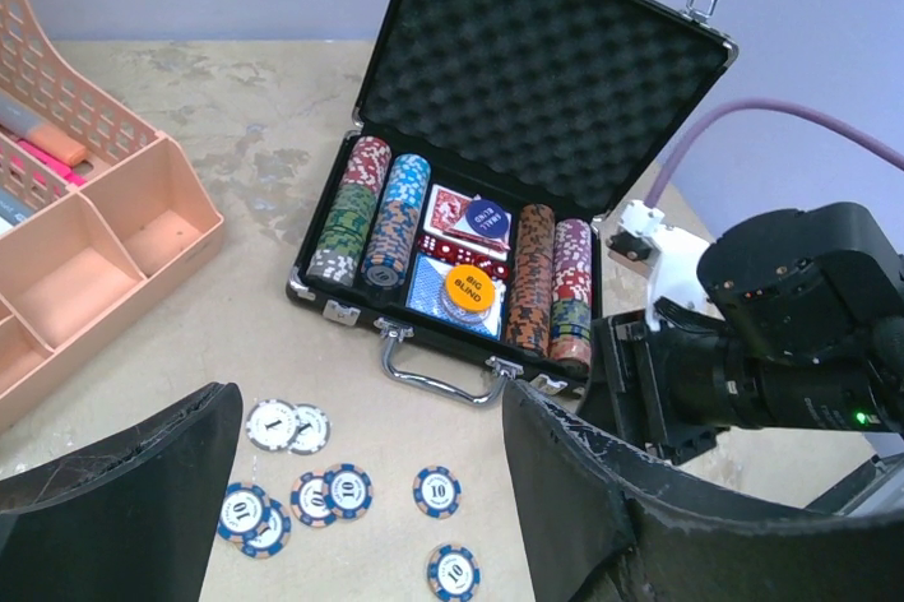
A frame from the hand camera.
How wide is the yellow BIG BLIND button from the gripper's point of view?
Answer: The yellow BIG BLIND button has a width of 47 mm.
How far is the yellow BIG BLIND button from where the picture was taken?
Answer: The camera is separated from the yellow BIG BLIND button by 501 mm.
